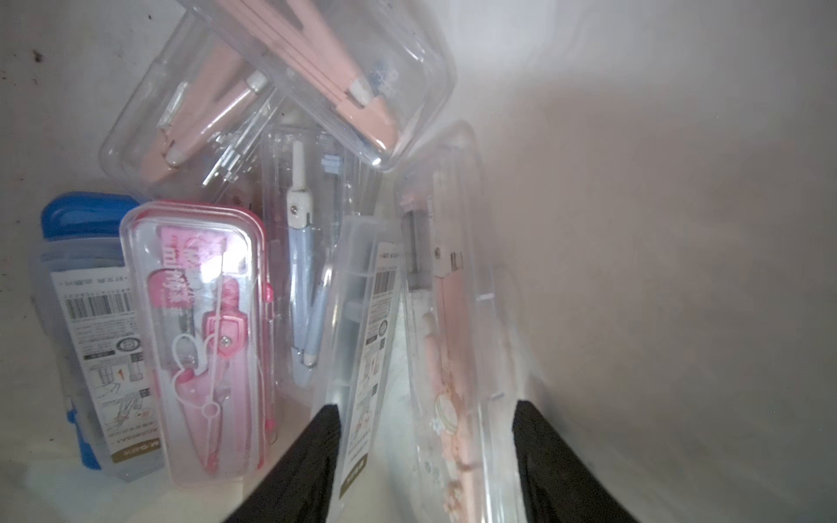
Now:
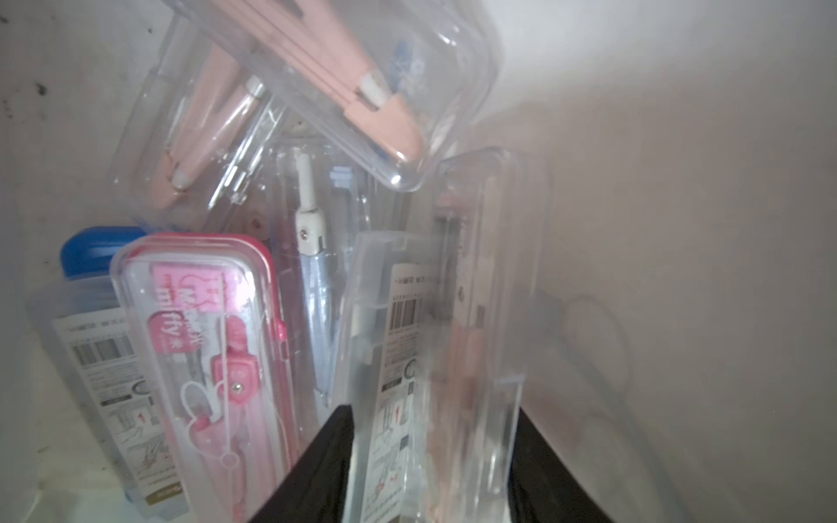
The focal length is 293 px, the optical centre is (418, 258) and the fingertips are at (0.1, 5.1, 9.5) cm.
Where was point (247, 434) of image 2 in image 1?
[229, 385]
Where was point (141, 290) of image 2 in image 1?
[145, 249]
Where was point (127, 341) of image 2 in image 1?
[119, 299]
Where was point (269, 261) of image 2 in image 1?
[264, 231]
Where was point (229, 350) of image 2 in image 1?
[223, 307]
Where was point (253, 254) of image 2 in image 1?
[251, 223]
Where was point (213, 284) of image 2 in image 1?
[215, 247]
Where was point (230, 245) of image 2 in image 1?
[232, 214]
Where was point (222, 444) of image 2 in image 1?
[205, 394]
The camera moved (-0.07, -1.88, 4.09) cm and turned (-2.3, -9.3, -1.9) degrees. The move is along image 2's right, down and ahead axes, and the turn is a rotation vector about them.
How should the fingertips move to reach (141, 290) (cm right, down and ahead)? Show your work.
Same point in image 1: (145, 249)
Lens distortion: small
With the camera's turn undone = (145, 249) rotated by (2.3, 9.3, 1.9) degrees = (223, 232)
Parallax in x = 223 - 141 = 82 px
Pixels from centre = 223 - 418 = -195 px
Depth = (focal length * move right - pixels from centre * move ahead) / parallax = (293 * (-0.07) - (-195) * 4.09) / 82 = (-20.51 - (-797.55)) / 82 = 777.04 / 82 = 9.5 cm
Right of the camera = (x - centre x) * depth / focal length = (141 - 418) * 9.5 / 293 = -9.0 cm
Down from the camera = (y - centre y) * depth / focal length = (290 - 258) * 9.5 / 293 = 1.0 cm
From the fingertips = (right, down, depth) - fingertips = (-9.0, 1.0, 9.5) - (0.1, 5.1, 9.5) = (-9.1, -4.1, 0.0) cm
Between the fingers? no
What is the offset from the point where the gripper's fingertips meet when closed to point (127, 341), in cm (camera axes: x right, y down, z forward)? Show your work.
Same point in image 1: (119, 299)
Lens distortion: small
With the camera's turn undone = (119, 299) rotated by (2.3, 9.3, 1.9) degrees = (203, 275)
Parallax in x = 203 - 127 = 76 px
Pixels from centre = 203 - 418 = -215 px
Depth = (focal length * move right - pixels from centre * move ahead) / parallax = (293 * (-0.07) - (-215) * 4.09) / 76 = (-20.51 - (-879.35)) / 76 = 858.84 / 76 = 11.3 cm
Right of the camera: about -11.3 cm
Down from the camera: about 3.0 cm
From the fingertips = (right, down, depth) - fingertips = (-11.3, 3.0, 11.3) - (0.1, 5.1, 9.5) = (-11.4, -2.1, 1.8) cm
Between the fingers? no
